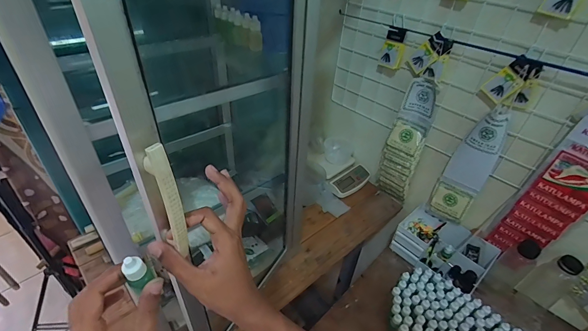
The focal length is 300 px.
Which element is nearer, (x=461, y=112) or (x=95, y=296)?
(x=95, y=296)

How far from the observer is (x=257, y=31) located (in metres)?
0.530

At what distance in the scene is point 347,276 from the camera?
1.025 metres

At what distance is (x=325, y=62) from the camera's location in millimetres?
935

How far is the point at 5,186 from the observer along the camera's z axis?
0.971m

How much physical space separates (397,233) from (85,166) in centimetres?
75.4

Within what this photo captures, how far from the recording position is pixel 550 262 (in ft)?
2.269

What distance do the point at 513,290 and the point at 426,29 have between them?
703 mm

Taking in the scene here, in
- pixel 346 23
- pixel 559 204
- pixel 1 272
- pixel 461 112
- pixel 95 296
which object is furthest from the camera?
pixel 1 272

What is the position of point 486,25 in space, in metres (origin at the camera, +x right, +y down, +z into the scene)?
(0.391, -0.284, 0.613)

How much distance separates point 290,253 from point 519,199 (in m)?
0.530

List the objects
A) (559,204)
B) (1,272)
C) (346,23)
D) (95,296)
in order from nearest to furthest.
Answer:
1. (95,296)
2. (559,204)
3. (346,23)
4. (1,272)

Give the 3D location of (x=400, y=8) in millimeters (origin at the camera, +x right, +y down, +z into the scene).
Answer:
(254, -375, 721)

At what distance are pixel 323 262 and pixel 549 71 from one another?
607mm

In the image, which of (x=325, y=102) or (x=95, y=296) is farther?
(x=325, y=102)

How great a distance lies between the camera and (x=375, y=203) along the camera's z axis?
0.924 meters

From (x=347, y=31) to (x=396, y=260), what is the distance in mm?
661

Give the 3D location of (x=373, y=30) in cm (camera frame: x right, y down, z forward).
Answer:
(20.5, -34.7, 77.5)

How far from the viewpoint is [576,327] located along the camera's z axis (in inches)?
28.80

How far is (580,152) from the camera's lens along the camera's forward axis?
577 mm

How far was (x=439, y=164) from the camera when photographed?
2.646 ft

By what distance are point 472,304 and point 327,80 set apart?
72.0cm

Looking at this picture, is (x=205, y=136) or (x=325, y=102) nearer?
(x=205, y=136)
